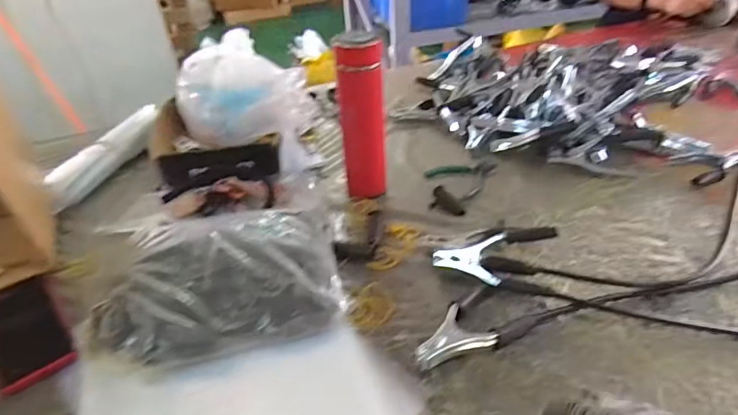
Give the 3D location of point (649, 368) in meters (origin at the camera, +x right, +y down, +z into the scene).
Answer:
(0.288, 0.165, 0.456)

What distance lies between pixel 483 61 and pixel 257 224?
679 mm

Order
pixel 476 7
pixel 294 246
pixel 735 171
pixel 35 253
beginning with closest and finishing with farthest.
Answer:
pixel 294 246 < pixel 35 253 < pixel 735 171 < pixel 476 7

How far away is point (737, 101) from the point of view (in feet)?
3.25

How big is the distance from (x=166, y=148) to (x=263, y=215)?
1.208 feet

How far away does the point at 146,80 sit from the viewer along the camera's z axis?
1.49 meters

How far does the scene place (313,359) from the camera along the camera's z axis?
489mm

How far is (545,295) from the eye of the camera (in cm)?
54.0

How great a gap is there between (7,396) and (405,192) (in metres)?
0.54

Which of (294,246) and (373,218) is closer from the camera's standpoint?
(294,246)

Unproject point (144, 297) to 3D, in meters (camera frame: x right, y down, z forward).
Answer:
(-0.234, 0.096, 0.506)

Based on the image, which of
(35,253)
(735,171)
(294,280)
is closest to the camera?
(294,280)

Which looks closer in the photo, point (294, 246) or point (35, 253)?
point (294, 246)

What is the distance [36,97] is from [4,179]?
0.91m

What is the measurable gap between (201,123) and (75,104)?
81.2 centimetres

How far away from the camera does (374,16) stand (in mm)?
2393

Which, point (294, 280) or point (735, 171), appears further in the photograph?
point (735, 171)

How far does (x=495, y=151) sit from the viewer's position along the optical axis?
823 mm

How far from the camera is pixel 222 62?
786 millimetres

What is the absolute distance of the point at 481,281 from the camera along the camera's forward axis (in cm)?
55.3

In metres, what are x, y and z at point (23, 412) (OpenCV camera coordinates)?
(-0.332, 0.198, 0.464)

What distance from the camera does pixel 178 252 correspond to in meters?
0.56

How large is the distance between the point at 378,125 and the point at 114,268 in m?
0.40
